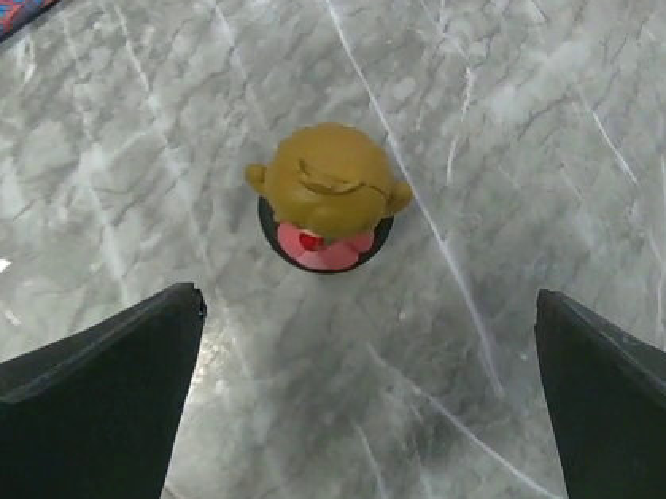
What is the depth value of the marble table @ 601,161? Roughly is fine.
0.22 metres
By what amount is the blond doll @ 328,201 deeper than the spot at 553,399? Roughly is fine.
0.04 metres
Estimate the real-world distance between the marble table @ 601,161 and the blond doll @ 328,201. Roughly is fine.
0.12 metres
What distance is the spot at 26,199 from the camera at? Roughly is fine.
0.22 metres
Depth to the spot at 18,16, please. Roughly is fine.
0.22 metres
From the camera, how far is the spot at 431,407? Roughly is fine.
0.21 metres
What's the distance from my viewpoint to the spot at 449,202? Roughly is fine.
0.22 metres
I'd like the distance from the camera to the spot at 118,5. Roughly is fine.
0.23 metres
